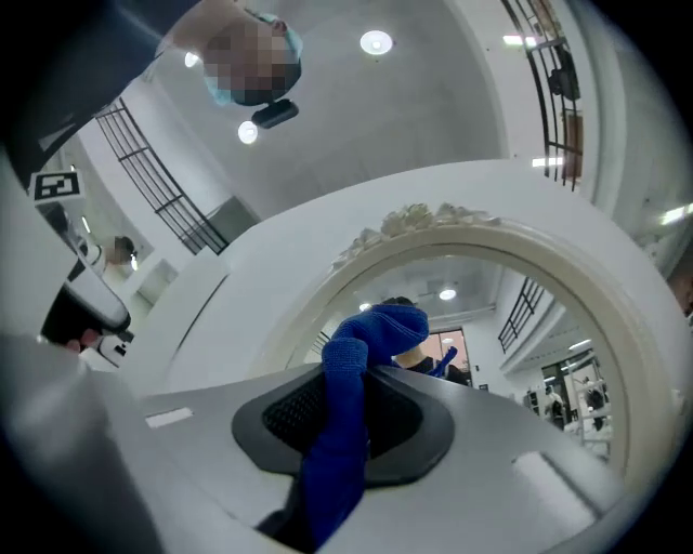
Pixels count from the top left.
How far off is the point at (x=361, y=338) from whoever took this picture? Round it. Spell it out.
Ten centimetres

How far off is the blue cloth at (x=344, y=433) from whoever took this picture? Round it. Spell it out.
Eight centimetres

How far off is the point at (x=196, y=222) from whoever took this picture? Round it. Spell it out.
Two hundred seventy-five centimetres

